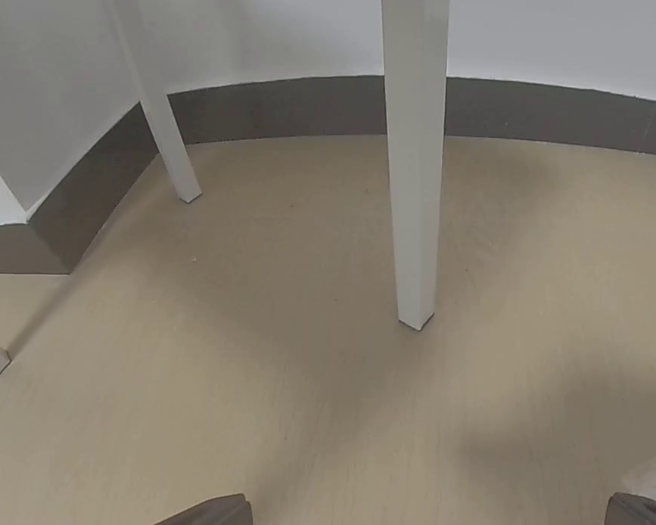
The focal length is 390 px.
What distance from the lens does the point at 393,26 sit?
0.180 meters

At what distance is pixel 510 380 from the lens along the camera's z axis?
0.980 ft

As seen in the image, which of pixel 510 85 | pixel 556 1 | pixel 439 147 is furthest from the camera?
pixel 510 85

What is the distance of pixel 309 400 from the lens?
325 mm

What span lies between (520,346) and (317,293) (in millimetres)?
207

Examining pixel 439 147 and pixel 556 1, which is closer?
pixel 439 147

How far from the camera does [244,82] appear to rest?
581 mm

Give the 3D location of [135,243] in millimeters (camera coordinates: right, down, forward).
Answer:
(-258, -28, 517)

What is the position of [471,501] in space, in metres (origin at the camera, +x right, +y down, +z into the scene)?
(0.099, 0.176, 0.240)

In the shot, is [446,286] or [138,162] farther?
[138,162]

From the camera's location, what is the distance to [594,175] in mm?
472

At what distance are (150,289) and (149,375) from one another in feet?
0.378

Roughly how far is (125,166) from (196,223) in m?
0.195

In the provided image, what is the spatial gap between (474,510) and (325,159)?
18.94 inches

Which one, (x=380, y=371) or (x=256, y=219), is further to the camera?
(x=256, y=219)

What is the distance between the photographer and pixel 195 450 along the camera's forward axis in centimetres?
31.1

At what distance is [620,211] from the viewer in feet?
1.363

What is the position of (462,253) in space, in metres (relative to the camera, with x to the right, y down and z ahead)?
(0.145, -0.012, 0.408)

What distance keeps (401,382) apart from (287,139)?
0.445m

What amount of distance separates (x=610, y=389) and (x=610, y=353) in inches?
1.55

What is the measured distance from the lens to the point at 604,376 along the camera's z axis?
280 mm

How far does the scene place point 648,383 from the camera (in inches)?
10.43

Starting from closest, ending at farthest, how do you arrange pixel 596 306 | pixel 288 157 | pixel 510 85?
pixel 596 306 → pixel 510 85 → pixel 288 157
